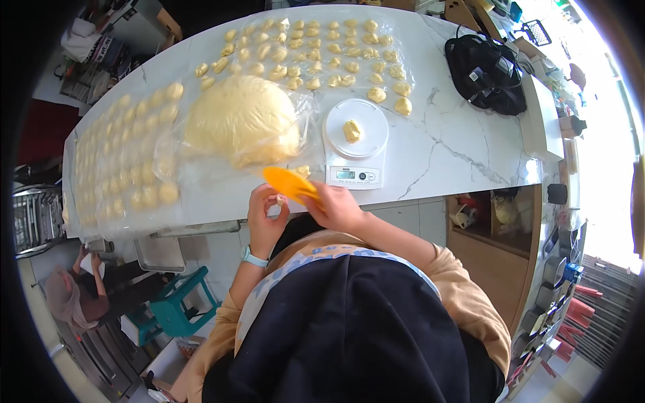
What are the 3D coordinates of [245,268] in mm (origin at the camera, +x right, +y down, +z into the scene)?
(-163, 118, 364)

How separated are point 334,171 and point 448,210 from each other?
118.5 cm

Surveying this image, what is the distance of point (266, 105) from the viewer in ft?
1.162

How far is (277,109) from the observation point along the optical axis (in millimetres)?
367

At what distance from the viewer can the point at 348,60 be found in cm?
40.3

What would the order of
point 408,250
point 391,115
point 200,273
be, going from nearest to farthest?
point 408,250, point 391,115, point 200,273

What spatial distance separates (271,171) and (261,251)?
0.525ft

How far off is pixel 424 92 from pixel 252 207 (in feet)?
1.571

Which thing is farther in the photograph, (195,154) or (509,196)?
(509,196)

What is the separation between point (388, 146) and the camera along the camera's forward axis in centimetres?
43.6

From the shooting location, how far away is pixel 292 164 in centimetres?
43.3

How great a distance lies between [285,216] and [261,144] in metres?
0.148

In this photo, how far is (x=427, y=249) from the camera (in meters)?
0.339

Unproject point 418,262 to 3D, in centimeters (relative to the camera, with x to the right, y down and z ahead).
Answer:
(15.4, 9.6, 32.9)

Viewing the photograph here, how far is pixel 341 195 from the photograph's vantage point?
33.3cm

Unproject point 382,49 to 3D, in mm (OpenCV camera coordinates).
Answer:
(129, -394, 395)

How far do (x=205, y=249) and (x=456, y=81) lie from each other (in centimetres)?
156.8

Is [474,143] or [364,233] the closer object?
[364,233]

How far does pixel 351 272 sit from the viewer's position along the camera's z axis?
0.687 feet

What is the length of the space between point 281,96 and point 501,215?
44.41 inches

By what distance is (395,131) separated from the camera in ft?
1.404

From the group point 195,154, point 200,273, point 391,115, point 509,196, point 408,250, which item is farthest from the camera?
point 200,273
